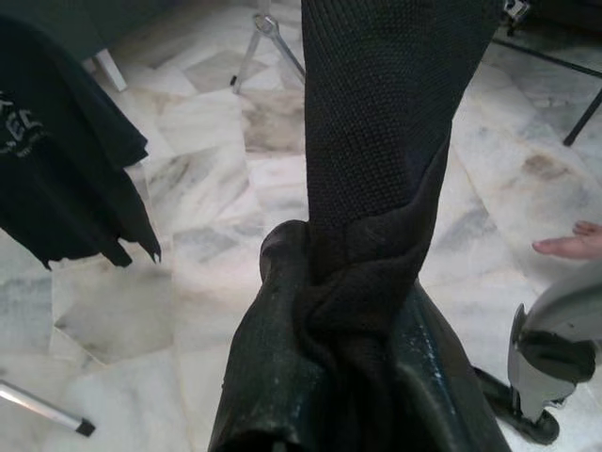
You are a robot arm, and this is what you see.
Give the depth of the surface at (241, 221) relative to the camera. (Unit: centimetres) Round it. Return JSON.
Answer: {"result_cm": 108}
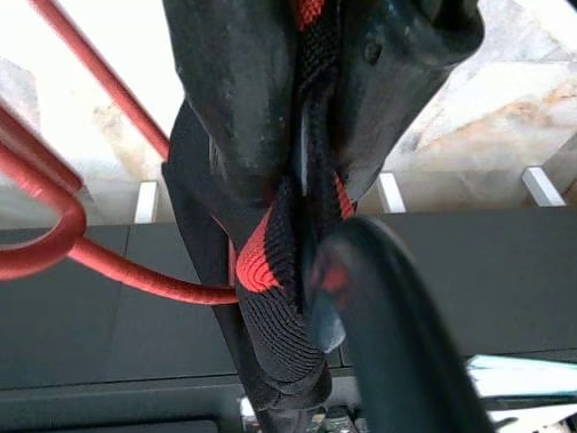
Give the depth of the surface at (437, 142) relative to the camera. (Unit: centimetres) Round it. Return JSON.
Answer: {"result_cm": 108}
